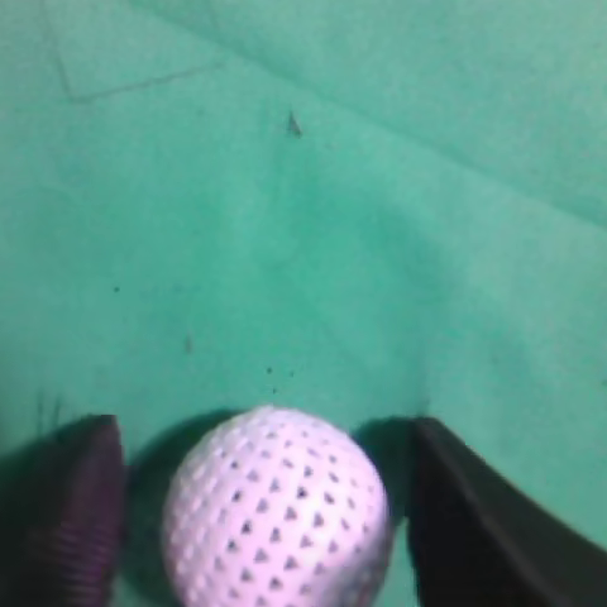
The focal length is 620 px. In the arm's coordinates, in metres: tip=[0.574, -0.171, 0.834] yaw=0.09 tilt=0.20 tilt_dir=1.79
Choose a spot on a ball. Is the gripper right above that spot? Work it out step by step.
Ball: pixel (277, 514)
Spot straight below the gripper: (259, 410)
Error right in the picture ≈ 0.003 m
Error up in the picture ≈ -0.006 m
Picture right, in the arm's axes = (cos(yaw), sin(yaw)) = (cos(0.09), sin(0.09)) = (0.996, 0.090)
Picture up, in the arm's axes = (-sin(yaw), cos(yaw)) = (-0.090, 0.996)
Move = error right × picture right + error up × picture up = 0.003 × (0.996, 0.090) + (-0.006) × (-0.090, 0.996) = (0.004, -0.006) m
Goal = tip + move = (0.574, -0.171) + (0.004, -0.006) = (0.578, -0.177) m
Distance to move = √(0.004² + (-0.006)²) = 0.007 m
Lined up (within 0.02 m)? 0.007 < 0.02, so yes
